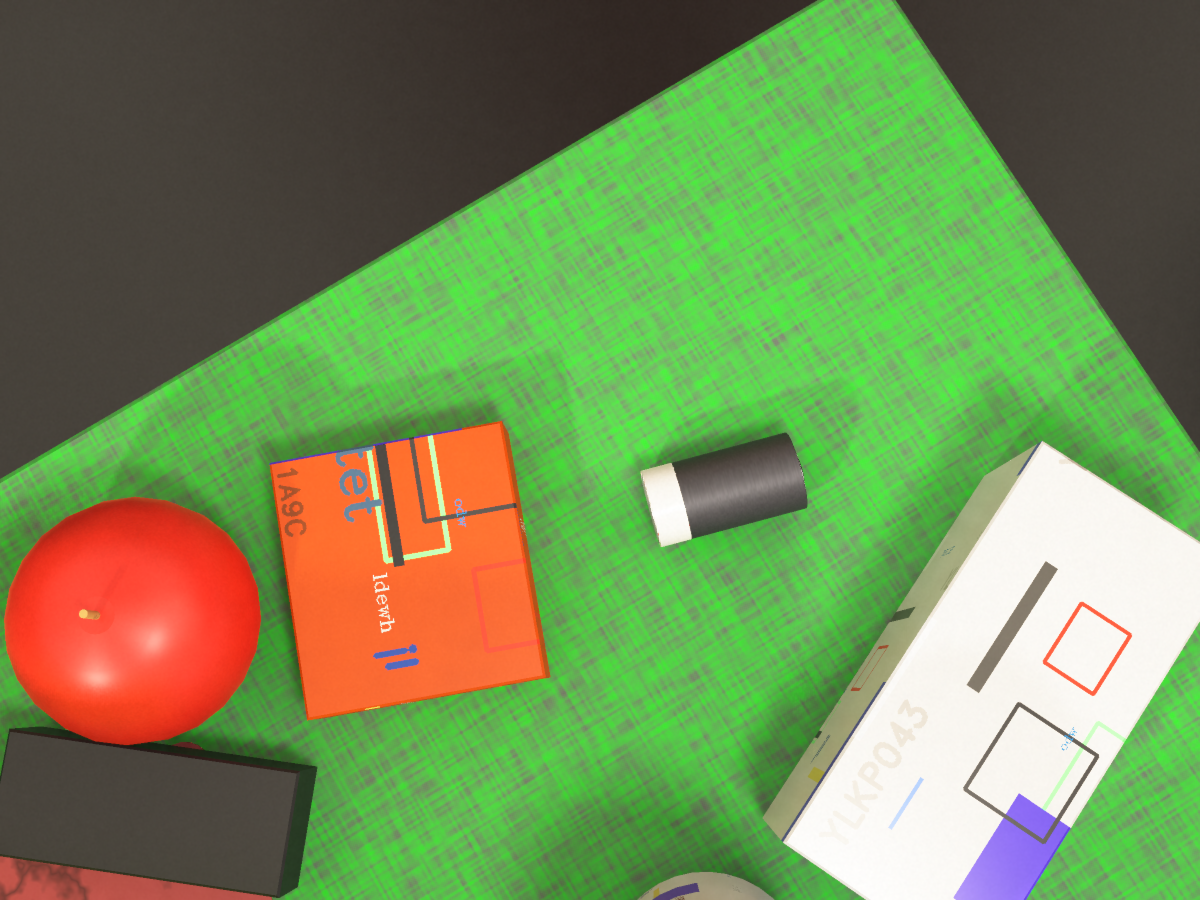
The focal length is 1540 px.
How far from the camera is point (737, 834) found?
0.503m

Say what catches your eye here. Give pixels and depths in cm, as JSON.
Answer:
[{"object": "box", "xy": [408, 571], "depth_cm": 49.2}, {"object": "battery", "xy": [724, 489], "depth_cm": 49.4}]

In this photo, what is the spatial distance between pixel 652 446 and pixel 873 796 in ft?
0.486

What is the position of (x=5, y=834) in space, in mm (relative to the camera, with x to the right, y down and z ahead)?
(-186, 120, 482)

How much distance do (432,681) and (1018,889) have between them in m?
0.186

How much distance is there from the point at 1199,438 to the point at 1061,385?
914 mm

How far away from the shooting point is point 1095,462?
1.698 feet

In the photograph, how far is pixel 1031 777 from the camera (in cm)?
42.7

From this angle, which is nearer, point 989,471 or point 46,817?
point 46,817

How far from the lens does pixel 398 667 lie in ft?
1.600

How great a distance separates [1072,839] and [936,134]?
0.242 meters

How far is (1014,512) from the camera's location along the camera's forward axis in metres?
0.438

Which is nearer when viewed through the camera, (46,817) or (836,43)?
(46,817)

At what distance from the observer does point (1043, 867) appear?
0.423m

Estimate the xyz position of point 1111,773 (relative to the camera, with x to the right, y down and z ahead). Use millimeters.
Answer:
(167, 106, 502)

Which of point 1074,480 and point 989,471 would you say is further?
point 989,471

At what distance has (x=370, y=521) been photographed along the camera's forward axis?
49.5 centimetres

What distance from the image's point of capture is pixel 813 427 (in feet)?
1.713
